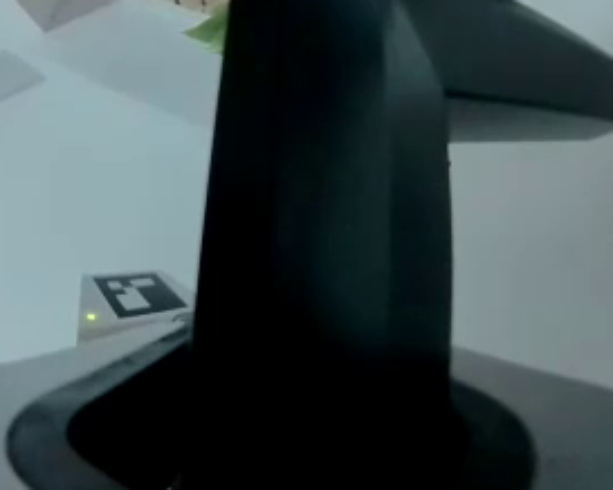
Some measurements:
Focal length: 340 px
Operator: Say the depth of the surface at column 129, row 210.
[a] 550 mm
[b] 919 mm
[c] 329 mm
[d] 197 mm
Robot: a
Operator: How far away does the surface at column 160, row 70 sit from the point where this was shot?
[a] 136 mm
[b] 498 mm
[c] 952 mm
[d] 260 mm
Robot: b
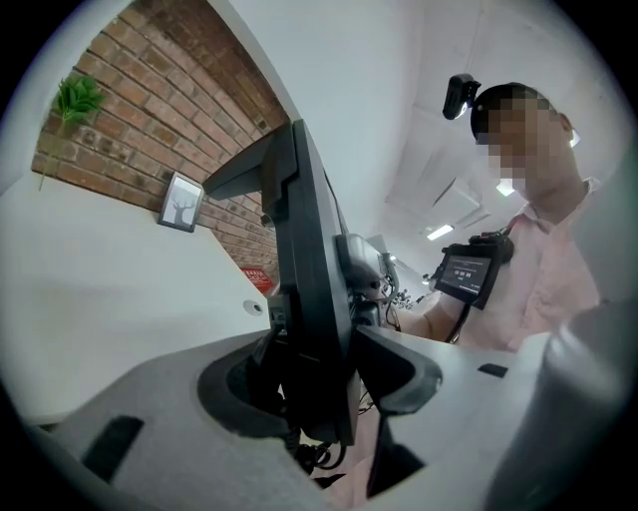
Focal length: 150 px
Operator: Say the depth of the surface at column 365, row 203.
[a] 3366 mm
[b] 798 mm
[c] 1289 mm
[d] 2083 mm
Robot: d
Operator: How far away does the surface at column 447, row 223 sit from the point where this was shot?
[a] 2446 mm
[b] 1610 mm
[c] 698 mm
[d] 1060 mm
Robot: a
